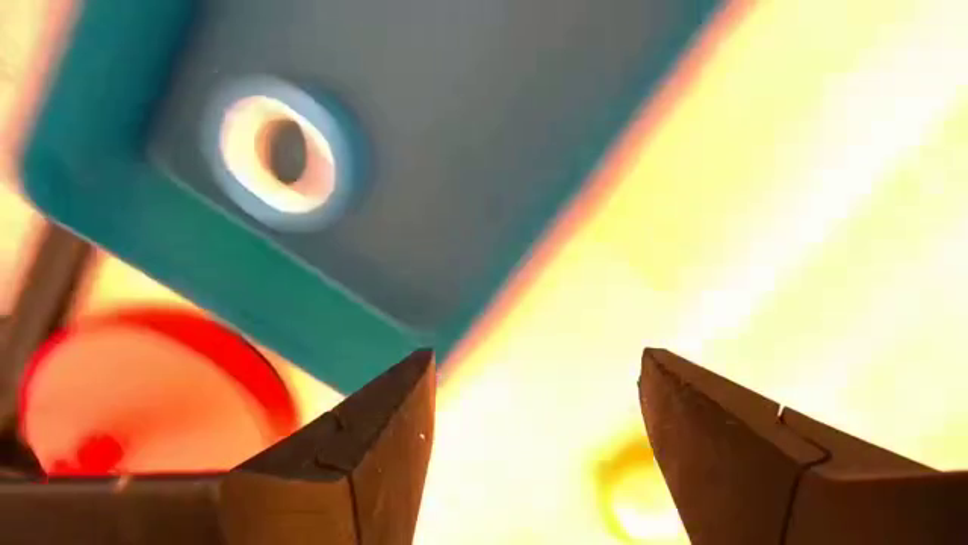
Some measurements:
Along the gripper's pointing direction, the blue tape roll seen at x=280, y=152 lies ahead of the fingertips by 13 cm.
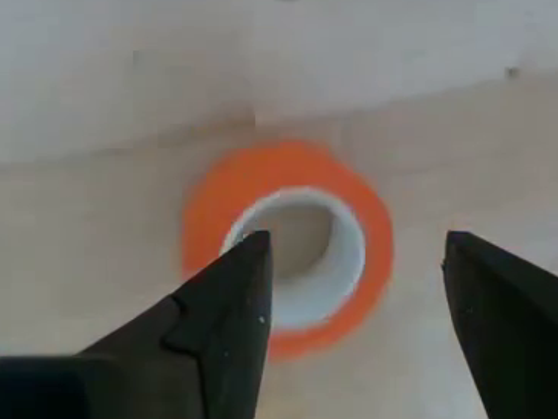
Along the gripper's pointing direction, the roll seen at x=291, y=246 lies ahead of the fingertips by 5 cm.
